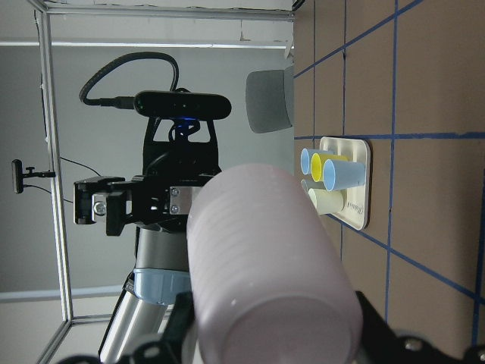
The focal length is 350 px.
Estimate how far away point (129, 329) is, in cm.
44.1
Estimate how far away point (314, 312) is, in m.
0.111
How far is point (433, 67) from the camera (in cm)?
59.0
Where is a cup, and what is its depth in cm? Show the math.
Pixel: (342, 174)
Endpoints: (323, 175), (364, 175)
Span in the image = 364 - 323 = 41 px
True span ~ 9.6 cm
Distance = focal length * true span / span in the image = 350 * 9.6 / 41 = 82.0 cm
